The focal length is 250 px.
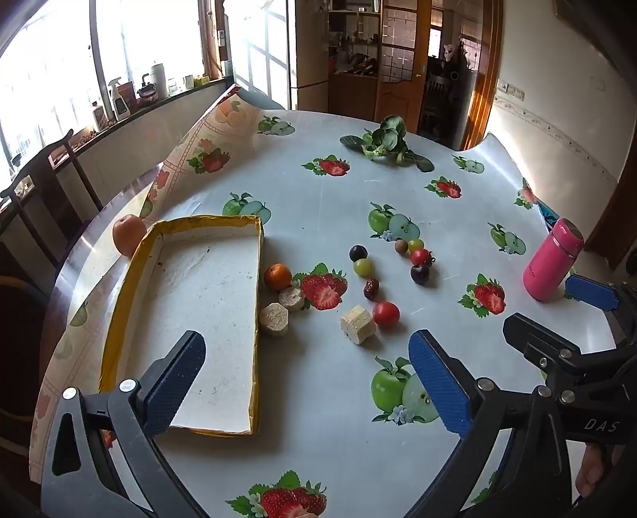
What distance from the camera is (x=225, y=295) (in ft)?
1.012

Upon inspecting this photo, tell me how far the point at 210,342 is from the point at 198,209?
0.858 ft

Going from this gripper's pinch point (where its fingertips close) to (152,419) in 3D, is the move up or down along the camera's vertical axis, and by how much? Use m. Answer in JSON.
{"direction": "down", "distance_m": 0.017}

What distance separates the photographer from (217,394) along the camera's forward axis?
0.735 feet

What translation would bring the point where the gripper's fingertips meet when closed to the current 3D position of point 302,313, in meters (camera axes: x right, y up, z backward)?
(-0.004, -0.029, -0.165)

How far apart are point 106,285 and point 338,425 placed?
1.331 ft

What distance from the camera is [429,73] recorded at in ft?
6.370

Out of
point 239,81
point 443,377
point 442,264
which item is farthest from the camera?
point 239,81

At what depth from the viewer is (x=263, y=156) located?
47.3 centimetres

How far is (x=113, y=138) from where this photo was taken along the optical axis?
0.838 m

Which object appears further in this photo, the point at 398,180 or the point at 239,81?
the point at 239,81

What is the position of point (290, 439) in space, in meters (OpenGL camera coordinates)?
(-0.016, -0.174, -0.194)

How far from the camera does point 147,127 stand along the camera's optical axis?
100.6 centimetres

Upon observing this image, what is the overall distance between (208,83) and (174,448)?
6.048 feet

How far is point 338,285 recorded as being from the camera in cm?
32.3

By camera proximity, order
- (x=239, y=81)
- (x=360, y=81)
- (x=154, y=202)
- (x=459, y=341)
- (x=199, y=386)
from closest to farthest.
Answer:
1. (x=199, y=386)
2. (x=459, y=341)
3. (x=154, y=202)
4. (x=239, y=81)
5. (x=360, y=81)

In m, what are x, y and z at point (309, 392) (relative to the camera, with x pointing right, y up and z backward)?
(0.004, -0.136, -0.229)

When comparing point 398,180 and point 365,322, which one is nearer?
point 365,322

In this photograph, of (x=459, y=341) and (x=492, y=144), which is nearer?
(x=459, y=341)

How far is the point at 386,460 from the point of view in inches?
6.69

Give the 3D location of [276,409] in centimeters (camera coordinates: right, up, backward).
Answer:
(-3.0, -15.0, -21.7)

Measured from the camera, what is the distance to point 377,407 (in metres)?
0.210

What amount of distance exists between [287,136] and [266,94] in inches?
49.16

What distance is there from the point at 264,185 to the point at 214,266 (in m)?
0.185

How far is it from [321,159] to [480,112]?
1.984 m

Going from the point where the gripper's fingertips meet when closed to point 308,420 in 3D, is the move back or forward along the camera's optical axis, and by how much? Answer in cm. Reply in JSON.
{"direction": "forward", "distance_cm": 7.8}

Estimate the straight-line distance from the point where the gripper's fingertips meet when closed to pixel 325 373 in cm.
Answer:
14.3
